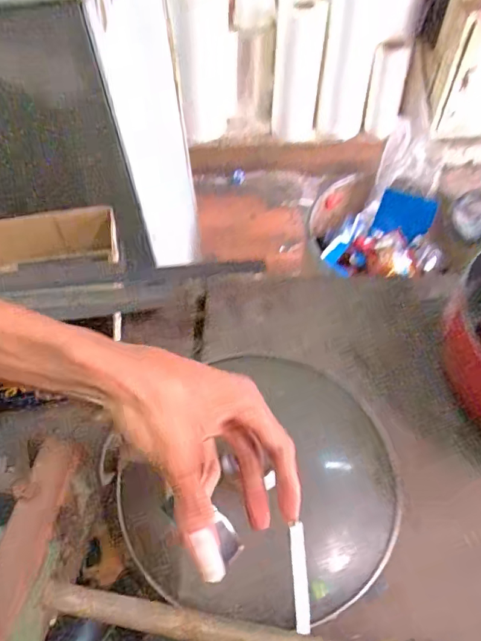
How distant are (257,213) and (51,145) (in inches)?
50.24

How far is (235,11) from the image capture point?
159.3 cm

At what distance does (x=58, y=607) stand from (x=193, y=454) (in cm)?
13.3

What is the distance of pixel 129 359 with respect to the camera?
249 millimetres

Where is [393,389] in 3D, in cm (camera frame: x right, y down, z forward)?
(15.2, 6.8, 47.6)

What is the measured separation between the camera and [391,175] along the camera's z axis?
3.595 feet

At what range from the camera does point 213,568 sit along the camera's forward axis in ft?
0.840

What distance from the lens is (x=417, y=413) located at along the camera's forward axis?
0.468m

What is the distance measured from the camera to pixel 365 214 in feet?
3.682

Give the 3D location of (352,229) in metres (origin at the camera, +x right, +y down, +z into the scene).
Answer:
(0.257, -0.210, 1.101)

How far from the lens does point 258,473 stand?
1.029 feet

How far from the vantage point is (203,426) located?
10.52 inches

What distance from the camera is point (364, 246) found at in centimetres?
111.6

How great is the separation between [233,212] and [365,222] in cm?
87.1

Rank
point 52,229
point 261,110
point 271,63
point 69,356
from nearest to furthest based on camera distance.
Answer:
1. point 69,356
2. point 52,229
3. point 271,63
4. point 261,110

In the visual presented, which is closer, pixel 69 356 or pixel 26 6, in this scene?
pixel 69 356

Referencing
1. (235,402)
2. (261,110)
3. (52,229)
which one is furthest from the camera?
(261,110)

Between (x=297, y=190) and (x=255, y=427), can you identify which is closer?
(x=255, y=427)

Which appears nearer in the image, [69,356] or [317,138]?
[69,356]

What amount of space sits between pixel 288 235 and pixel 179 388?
1690mm

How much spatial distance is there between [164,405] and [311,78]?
1872 millimetres

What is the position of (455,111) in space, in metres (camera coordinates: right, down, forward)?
(0.777, -0.754, 1.736)

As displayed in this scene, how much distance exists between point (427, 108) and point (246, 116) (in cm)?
71.0
